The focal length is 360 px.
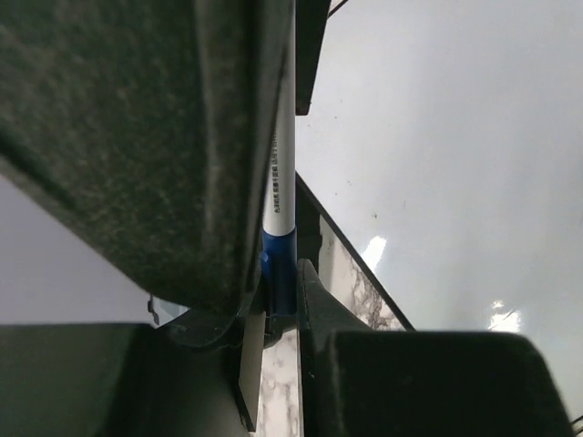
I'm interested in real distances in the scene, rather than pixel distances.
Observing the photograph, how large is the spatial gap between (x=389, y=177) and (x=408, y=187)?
0.019 m

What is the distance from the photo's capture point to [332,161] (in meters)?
0.343

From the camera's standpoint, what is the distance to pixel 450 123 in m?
0.310

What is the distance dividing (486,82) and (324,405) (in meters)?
0.341

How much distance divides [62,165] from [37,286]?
595 millimetres

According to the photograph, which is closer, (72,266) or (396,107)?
(396,107)

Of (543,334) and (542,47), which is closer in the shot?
(543,334)

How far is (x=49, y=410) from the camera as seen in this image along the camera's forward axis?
0.030m

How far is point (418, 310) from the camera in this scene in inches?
10.82

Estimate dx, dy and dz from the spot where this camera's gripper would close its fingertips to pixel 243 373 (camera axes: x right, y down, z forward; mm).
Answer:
(-5, 17, -65)

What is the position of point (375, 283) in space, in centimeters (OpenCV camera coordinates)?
(6.4, 4.8, 27.9)

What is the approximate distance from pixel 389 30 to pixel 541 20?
0.124 metres

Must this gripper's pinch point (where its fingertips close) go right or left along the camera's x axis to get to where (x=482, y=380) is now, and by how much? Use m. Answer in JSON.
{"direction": "right", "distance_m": 0.023}

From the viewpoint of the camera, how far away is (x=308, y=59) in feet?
0.319

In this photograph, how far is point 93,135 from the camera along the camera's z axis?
0.038 metres

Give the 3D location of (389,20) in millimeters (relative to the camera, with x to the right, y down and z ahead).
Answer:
(92, -195, 340)

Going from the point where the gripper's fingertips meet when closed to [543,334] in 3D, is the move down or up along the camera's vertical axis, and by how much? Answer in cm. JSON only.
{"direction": "down", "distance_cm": 5.1}

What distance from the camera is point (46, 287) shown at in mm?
520

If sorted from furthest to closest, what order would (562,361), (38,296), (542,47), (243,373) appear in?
1. (38,296)
2. (542,47)
3. (562,361)
4. (243,373)

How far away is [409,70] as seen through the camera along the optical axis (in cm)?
32.7

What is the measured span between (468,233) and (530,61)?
6.23 inches

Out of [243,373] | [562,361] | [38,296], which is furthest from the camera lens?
[38,296]

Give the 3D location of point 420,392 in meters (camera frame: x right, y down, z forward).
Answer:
(0.011, 0.015, 0.031)

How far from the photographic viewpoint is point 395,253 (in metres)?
0.300

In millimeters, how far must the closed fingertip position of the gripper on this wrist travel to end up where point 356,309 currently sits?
391

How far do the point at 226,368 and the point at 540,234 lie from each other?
0.841 ft
